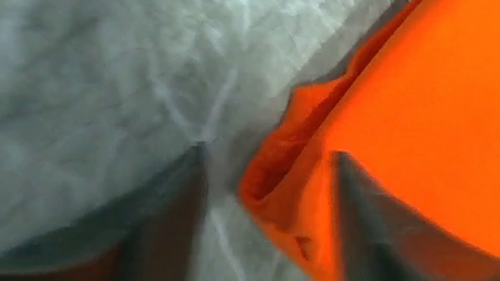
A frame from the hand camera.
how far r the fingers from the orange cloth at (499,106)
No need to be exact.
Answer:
The orange cloth at (499,106) is 4 in away.
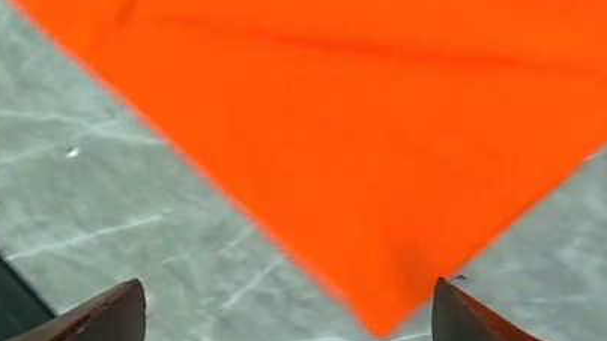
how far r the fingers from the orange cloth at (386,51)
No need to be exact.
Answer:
The orange cloth at (386,51) is 7 in away.
